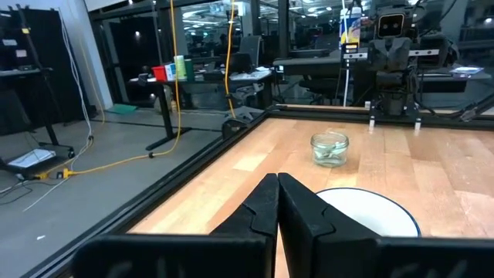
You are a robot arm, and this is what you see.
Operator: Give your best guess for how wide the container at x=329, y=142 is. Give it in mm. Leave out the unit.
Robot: 64
